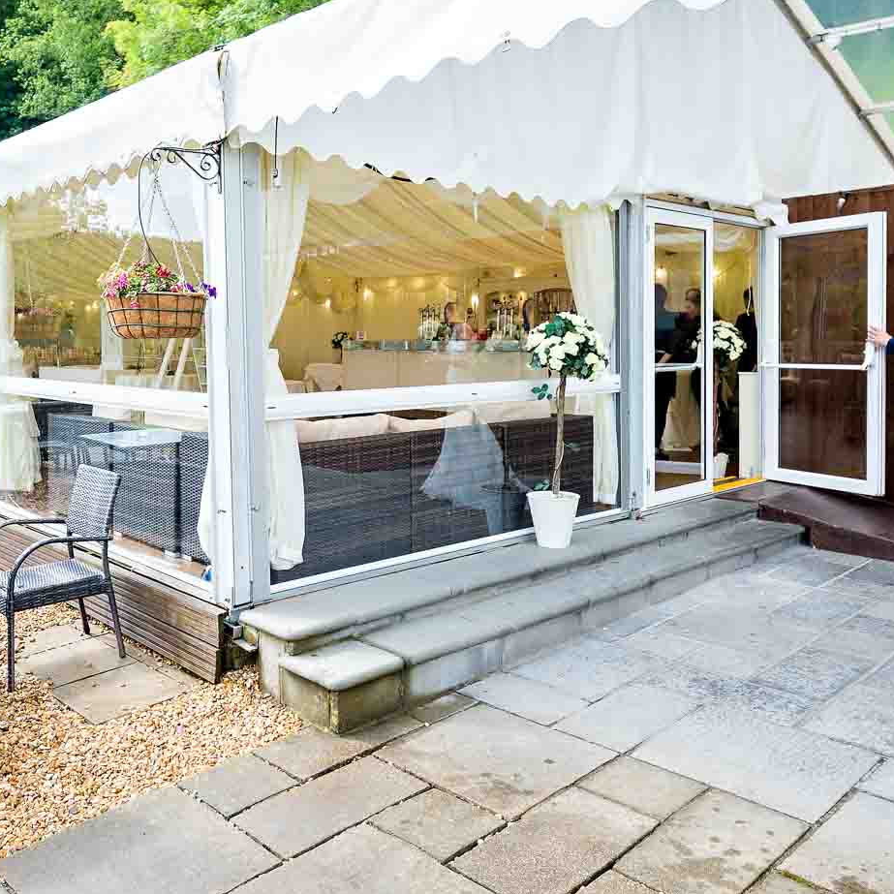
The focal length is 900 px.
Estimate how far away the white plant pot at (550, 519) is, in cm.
496.5
